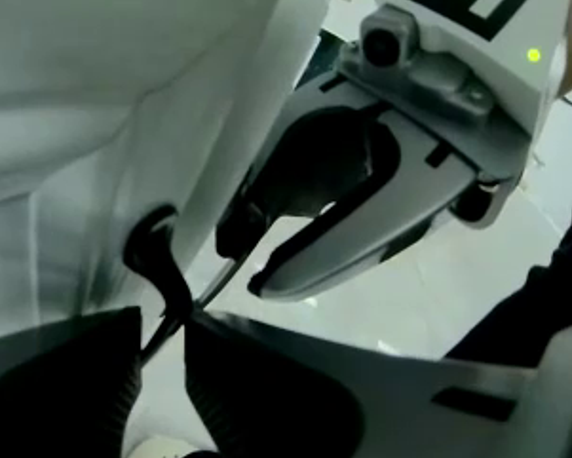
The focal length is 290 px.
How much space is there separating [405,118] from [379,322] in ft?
3.633

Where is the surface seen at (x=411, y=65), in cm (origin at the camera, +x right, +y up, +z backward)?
(6.1, 6.9, -12.2)

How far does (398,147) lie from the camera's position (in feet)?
0.412

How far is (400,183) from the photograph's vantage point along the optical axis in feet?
0.390

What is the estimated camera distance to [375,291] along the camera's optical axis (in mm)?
1214

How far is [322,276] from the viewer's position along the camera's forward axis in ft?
0.367

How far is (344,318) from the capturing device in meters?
1.028

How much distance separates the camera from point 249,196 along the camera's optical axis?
0.137 m

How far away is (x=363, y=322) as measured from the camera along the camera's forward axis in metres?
1.075

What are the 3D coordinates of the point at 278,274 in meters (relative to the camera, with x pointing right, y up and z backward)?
(-0.003, -0.017, -0.114)

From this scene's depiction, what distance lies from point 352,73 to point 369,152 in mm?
46

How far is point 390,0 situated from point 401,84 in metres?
0.040

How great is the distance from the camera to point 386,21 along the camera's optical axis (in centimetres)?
11.1

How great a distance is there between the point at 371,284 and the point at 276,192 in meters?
1.156

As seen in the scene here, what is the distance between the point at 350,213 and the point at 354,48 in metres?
0.090

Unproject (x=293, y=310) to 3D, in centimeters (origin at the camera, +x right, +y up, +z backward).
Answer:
(2.9, -24.6, -91.0)

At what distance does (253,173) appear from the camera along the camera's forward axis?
14.0 cm

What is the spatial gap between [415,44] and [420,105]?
0.027 metres
